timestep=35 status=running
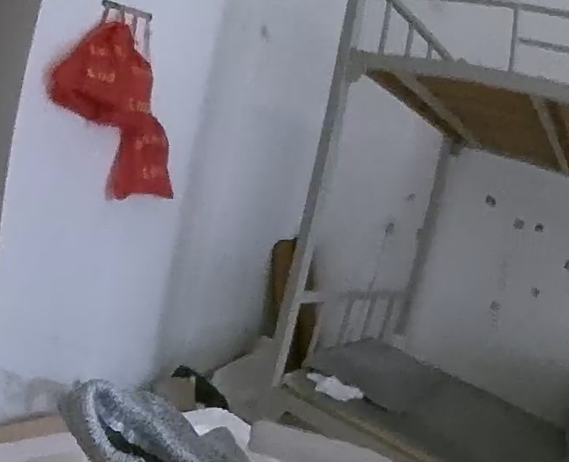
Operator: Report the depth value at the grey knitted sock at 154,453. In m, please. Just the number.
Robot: 0.10
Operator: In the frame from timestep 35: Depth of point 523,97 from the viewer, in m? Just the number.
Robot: 1.28
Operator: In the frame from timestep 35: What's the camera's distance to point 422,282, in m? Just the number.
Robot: 2.32
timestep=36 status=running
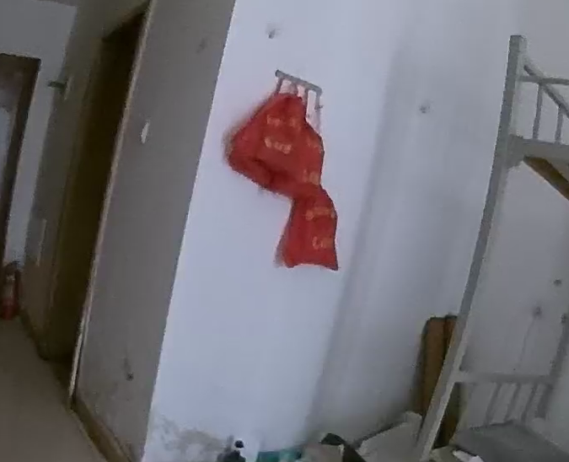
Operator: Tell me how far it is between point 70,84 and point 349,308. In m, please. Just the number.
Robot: 2.44
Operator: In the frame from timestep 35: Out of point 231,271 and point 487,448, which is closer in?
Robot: point 487,448
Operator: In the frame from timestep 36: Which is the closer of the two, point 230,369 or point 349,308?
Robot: point 230,369
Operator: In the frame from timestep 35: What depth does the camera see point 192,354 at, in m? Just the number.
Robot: 2.20
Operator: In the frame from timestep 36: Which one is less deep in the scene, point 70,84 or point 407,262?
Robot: point 407,262
